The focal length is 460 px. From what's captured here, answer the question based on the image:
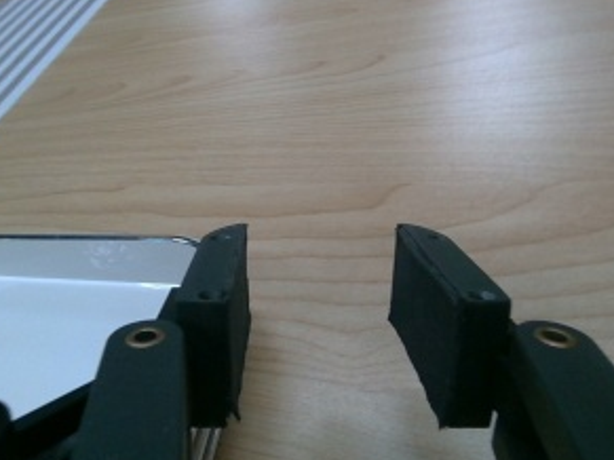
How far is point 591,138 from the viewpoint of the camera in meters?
0.181

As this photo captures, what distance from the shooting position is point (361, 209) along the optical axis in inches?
7.19

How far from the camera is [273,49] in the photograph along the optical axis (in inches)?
11.00

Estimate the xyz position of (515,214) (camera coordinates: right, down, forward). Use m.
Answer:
(0.074, -0.006, 0.167)

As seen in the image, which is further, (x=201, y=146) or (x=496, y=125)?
(x=201, y=146)

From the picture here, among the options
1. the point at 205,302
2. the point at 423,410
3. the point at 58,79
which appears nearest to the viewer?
the point at 205,302

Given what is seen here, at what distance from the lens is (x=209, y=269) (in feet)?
0.278

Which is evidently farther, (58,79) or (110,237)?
(58,79)

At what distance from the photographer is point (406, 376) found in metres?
0.138

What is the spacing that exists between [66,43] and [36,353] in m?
0.300

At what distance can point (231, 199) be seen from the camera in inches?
8.00

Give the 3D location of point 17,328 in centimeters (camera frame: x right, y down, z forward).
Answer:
(-11.2, 3.8, 17.1)

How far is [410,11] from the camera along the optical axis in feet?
0.895

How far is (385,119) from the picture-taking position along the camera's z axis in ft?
0.706

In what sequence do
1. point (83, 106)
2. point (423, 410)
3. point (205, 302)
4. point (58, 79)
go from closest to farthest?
point (205, 302), point (423, 410), point (83, 106), point (58, 79)

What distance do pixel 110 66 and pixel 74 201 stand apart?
0.450ft

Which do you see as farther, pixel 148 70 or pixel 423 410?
pixel 148 70

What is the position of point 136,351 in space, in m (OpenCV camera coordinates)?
(-0.025, 0.018, 0.066)

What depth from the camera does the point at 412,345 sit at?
94 millimetres

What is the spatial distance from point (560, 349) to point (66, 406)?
0.239ft

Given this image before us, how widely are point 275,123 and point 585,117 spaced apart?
13.5cm

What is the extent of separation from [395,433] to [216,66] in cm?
23.6

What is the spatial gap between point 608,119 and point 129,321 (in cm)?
20.0
